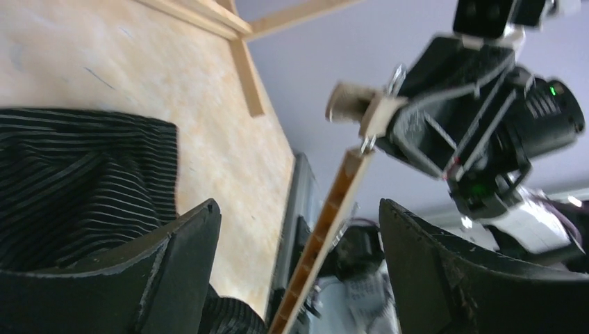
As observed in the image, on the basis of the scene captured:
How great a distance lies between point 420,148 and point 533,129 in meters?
0.14

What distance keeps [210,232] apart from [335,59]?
0.58 metres

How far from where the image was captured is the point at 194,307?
112 millimetres

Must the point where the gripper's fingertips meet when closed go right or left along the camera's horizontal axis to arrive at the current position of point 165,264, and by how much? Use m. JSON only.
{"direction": "left", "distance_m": 0.039}

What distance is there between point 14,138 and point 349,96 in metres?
0.18

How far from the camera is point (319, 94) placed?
0.69 metres

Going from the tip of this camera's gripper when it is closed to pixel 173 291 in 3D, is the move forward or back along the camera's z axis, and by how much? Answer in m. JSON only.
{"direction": "back", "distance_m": 0.056}

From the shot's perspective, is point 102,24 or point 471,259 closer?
point 471,259

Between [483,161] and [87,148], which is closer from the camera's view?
[87,148]

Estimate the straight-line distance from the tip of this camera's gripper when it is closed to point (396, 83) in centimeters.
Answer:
10.6

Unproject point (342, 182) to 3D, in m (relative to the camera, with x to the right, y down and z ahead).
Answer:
(0.026, 0.009, 0.182)

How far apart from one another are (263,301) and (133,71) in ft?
1.03

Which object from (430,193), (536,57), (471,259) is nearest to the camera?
(471,259)

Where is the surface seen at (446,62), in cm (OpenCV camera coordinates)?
(10.6, -7.5, 21.5)

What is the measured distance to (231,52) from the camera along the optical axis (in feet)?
1.62

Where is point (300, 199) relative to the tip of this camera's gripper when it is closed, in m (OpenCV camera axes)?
(0.002, 0.051, 0.502)

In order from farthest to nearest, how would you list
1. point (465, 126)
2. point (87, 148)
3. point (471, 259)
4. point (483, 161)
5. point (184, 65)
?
point (184, 65)
point (483, 161)
point (465, 126)
point (87, 148)
point (471, 259)

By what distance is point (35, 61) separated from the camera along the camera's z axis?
190 mm

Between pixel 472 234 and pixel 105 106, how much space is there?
527mm

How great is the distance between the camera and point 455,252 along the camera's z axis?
0.08 m

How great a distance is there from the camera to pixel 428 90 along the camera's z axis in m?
0.18

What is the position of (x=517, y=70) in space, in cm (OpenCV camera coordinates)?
(15.7, -6.9, 21.4)

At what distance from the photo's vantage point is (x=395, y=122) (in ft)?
0.52

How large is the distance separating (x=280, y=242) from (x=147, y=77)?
12.92 inches

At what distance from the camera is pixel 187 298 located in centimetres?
10.5

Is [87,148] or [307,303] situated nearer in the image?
[87,148]

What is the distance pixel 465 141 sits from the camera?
0.22 meters
